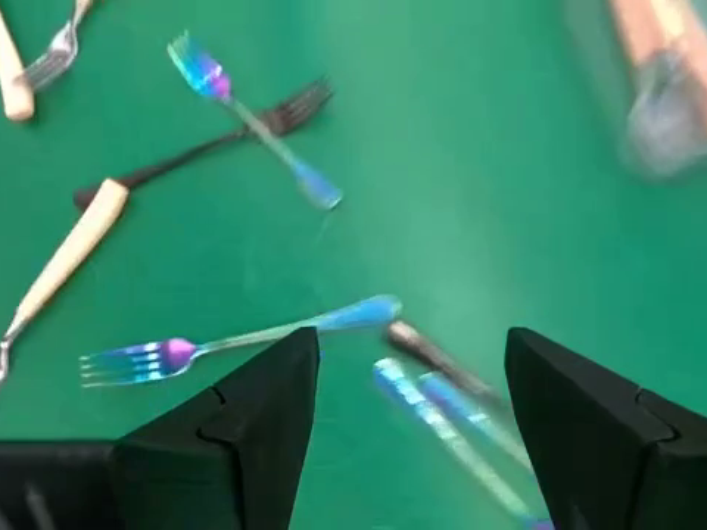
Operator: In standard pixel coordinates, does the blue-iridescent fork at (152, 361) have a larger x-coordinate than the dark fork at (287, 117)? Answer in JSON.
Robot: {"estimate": "no"}
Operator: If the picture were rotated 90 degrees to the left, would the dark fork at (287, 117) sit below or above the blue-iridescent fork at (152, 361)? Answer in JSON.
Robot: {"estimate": "above"}
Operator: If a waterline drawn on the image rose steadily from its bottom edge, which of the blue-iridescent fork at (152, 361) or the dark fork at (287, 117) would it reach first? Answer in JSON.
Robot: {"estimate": "the blue-iridescent fork"}
